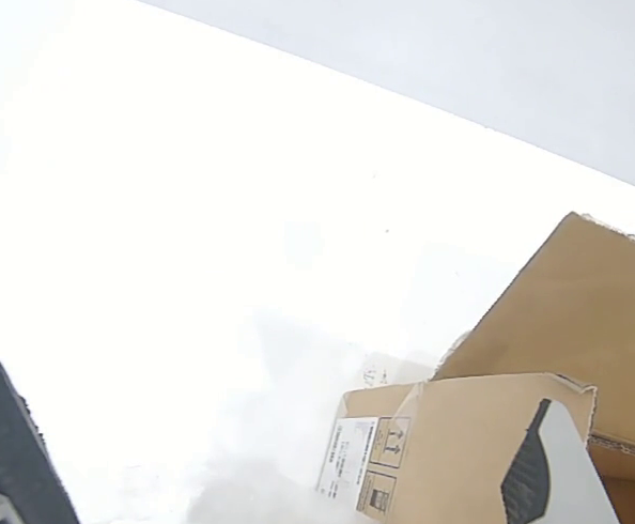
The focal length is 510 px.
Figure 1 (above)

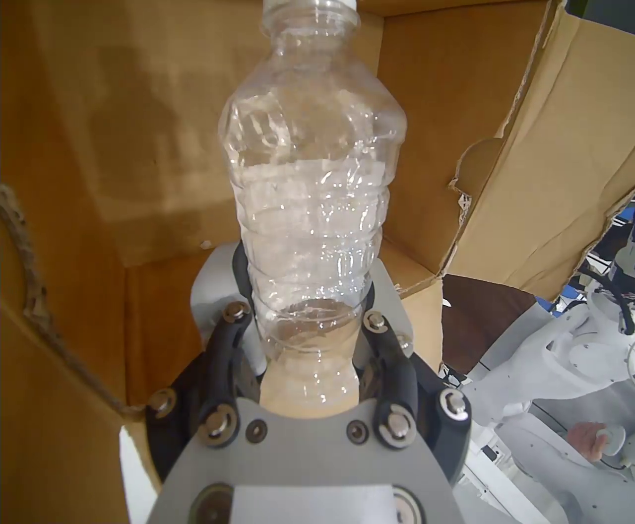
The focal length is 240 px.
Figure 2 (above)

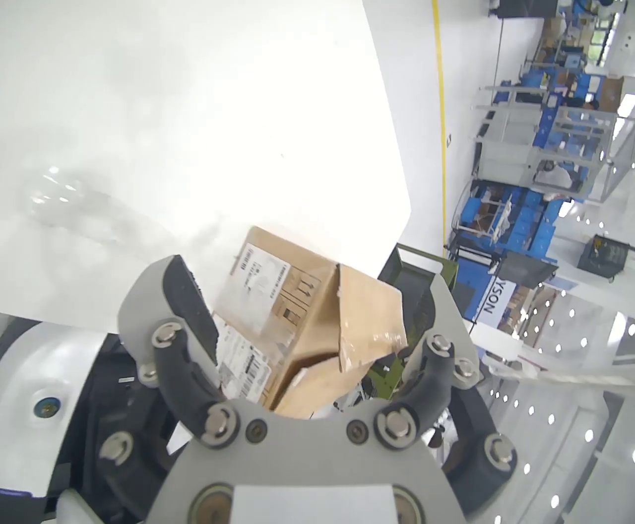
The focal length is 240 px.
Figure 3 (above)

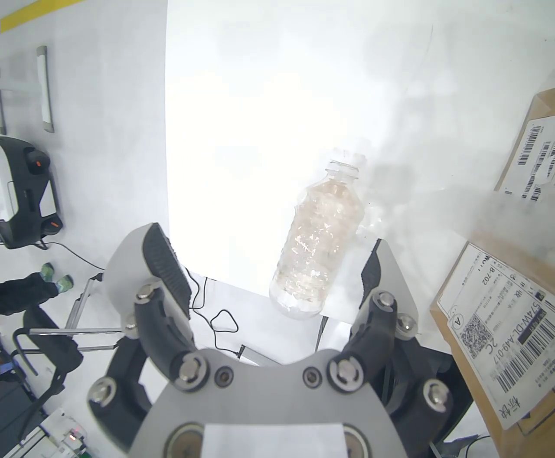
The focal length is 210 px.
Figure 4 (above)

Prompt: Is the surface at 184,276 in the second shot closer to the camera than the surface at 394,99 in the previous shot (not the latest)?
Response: yes

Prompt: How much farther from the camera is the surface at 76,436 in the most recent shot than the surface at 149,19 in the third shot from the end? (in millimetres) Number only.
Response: 2690

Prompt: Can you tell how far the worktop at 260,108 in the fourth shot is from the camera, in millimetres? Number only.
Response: 227

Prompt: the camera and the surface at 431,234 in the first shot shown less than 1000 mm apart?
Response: yes

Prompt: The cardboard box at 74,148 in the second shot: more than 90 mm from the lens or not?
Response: yes

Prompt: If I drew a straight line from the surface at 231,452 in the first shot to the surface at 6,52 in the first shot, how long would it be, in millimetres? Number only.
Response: 392

